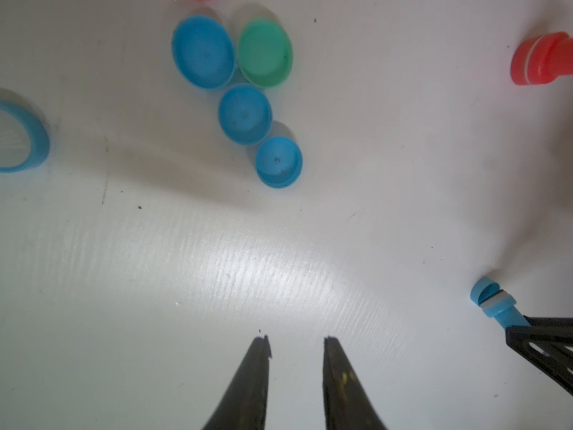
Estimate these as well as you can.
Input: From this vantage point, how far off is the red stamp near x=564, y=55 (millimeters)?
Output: 130 mm.
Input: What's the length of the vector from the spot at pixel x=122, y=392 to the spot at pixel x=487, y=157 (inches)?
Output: 11.5 in.
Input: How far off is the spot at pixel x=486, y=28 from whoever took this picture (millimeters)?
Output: 139 mm.
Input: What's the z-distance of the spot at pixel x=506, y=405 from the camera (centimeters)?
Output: 32.2 cm.
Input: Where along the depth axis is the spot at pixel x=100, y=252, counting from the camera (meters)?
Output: 0.128 m.
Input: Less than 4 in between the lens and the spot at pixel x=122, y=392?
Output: Nope.
